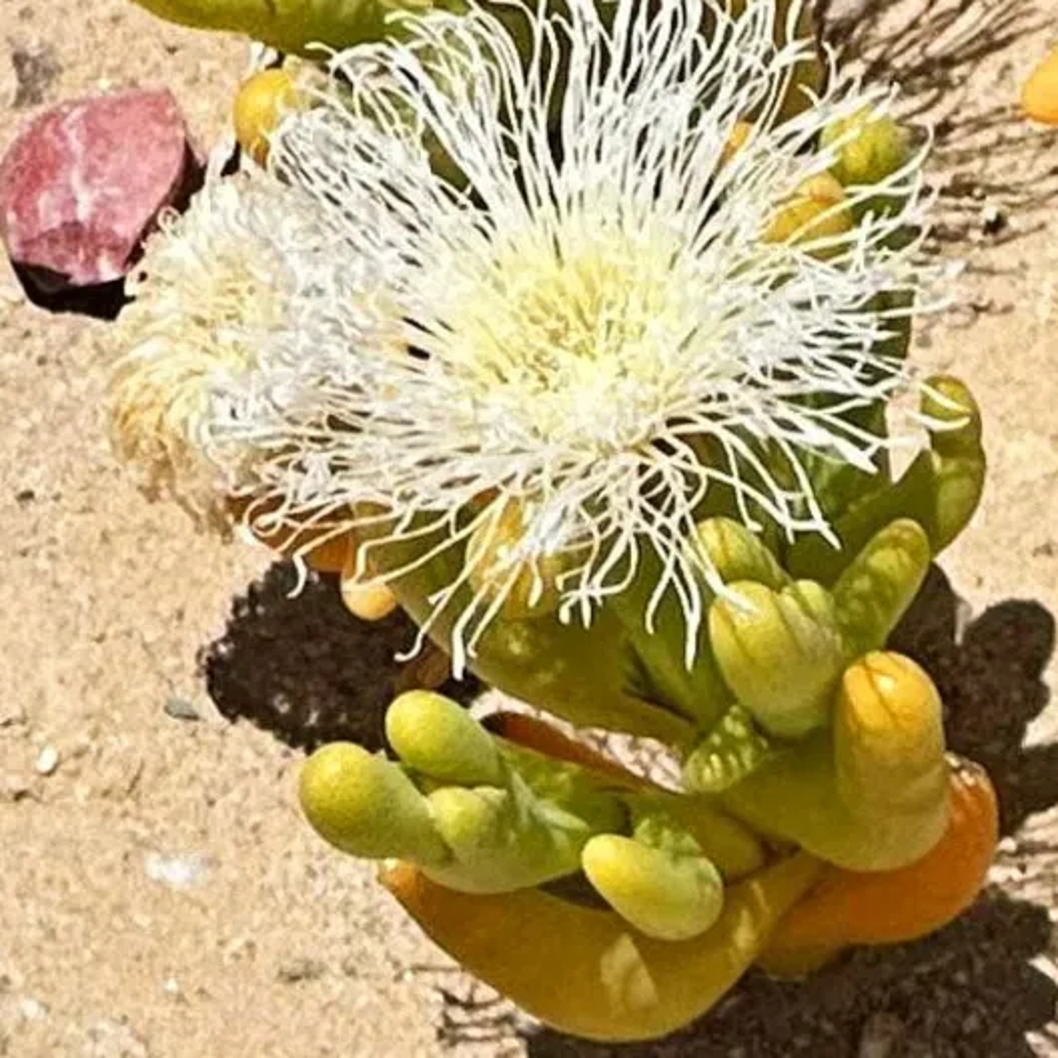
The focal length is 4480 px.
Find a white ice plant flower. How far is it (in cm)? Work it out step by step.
Location: (586, 291)
Endpoints: (369, 538), (800, 45)
Span in pixels = √((800 − 369)² + (538 − 45)²) = 655 px
Actual span ≈ 3.8 cm
Distance = focal length × actual span ÷ span in pixels = 4480 × 3.8 ÷ 655 = 26.0 cm
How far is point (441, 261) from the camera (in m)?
0.258
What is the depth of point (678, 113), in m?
0.261
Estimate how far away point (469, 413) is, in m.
0.253
